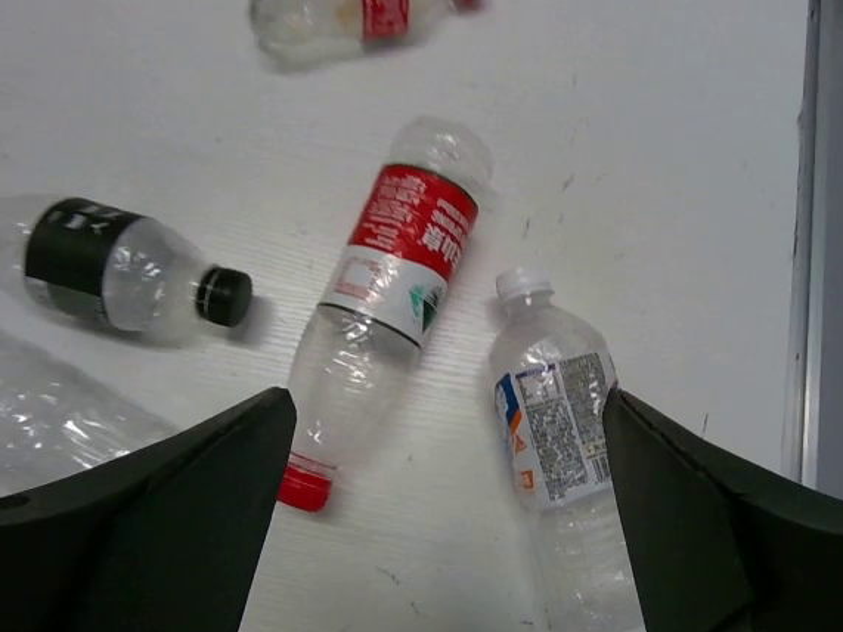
If you want to line up with the blue-and-white-label bottle at (558, 455), is it a left or a right move?
Right
Robot, is the red-label bottle at (387, 278) under 40cm from your finger tips?
Yes
